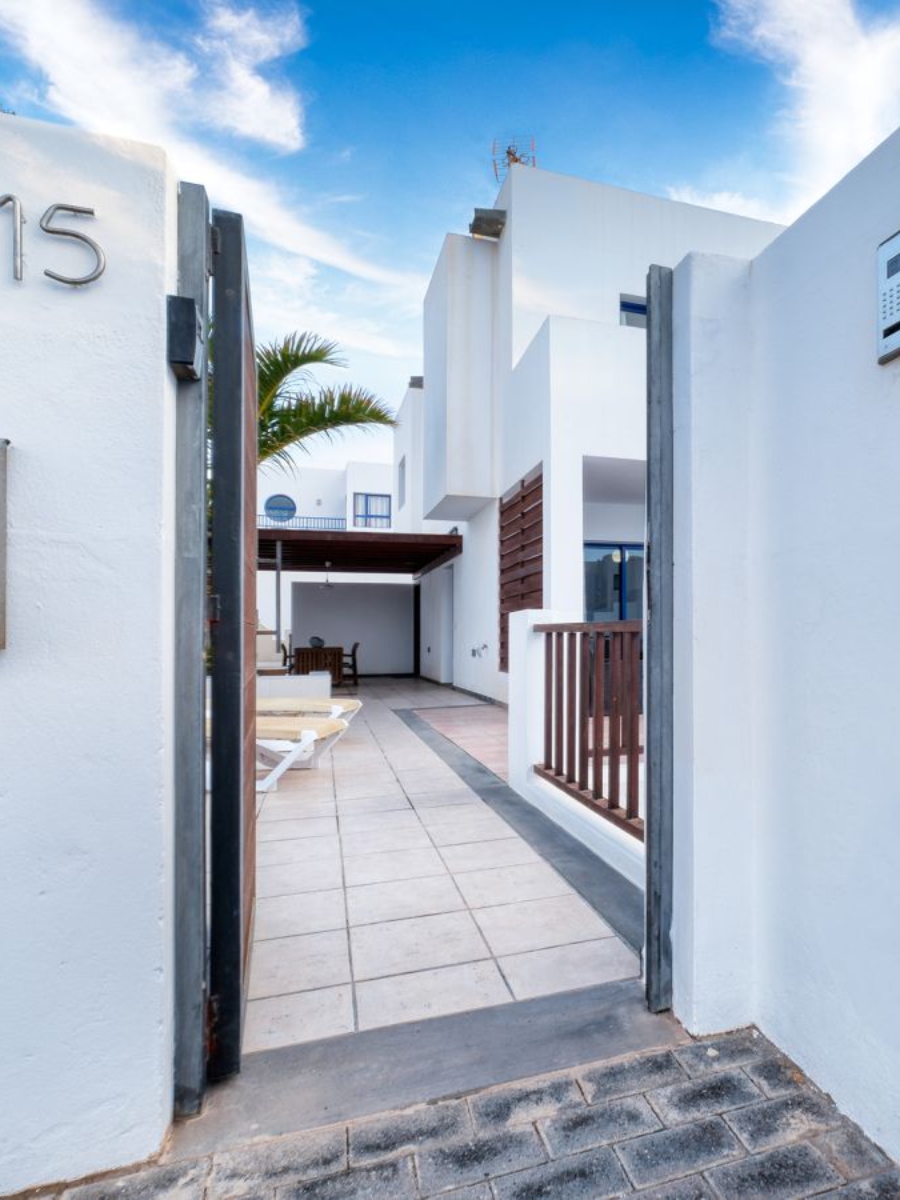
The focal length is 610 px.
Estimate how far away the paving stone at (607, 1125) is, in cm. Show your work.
Endpoints: (544, 1138), (653, 1111)
True span ≈ 26.9 cm
Apparent span = √((653 - 544)² + (1138 - 1111)²) = 112 px
Depth = focal length · true span / apparent span = 610 · 26.9 / 112 = 146.5 cm
